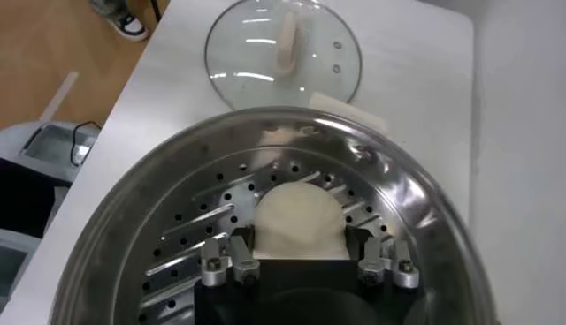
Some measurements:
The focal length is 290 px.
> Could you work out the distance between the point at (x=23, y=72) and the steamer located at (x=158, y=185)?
That's roughly 1529 mm.
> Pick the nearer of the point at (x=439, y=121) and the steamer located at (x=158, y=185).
Pretty sure it's the steamer located at (x=158, y=185).
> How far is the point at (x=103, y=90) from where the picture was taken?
Estimated at 1288 mm.
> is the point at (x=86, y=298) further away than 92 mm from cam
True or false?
true
